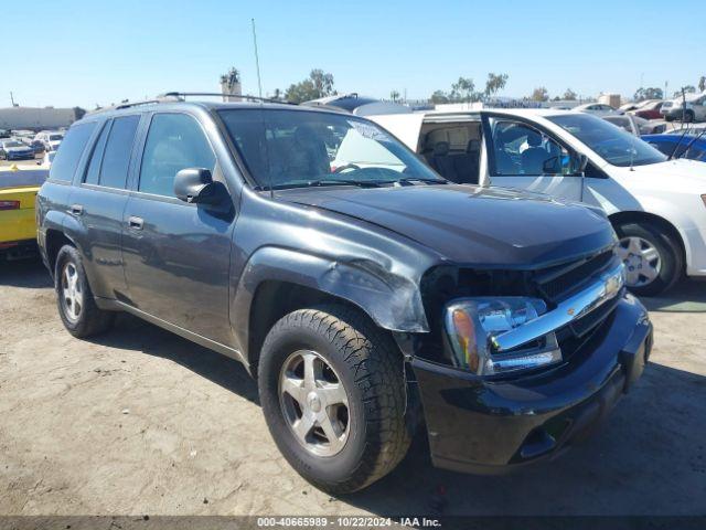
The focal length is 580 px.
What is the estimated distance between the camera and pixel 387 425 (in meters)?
2.39

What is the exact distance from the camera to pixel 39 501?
2773 mm

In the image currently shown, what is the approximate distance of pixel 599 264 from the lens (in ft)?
9.61

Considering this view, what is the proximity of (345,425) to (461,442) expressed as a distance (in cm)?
62

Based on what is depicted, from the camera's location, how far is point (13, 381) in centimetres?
412

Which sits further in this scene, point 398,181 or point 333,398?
point 398,181

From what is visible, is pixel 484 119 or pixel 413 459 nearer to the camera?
pixel 413 459

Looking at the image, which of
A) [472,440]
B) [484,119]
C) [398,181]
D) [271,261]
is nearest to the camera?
[472,440]

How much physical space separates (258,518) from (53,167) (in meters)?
3.97

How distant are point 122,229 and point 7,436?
1.42 m

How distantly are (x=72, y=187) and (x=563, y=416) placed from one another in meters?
4.09

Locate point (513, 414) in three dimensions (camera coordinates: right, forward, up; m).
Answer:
(0.59, 2.15, -0.55)

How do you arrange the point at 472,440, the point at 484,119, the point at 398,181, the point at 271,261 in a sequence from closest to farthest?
the point at 472,440, the point at 271,261, the point at 398,181, the point at 484,119

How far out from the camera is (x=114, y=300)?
432 centimetres

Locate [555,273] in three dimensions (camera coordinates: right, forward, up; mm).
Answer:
(875, 2514, -36)

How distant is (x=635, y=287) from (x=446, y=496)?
3.83 m

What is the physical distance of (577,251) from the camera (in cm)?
261

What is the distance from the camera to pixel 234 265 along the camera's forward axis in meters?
3.04

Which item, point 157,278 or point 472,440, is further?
point 157,278

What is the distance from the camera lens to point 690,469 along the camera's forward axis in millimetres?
2914

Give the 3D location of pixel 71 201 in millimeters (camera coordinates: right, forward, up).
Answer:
(-2216, 4570, 499)

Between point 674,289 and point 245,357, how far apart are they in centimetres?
472

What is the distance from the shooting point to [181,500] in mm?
2760
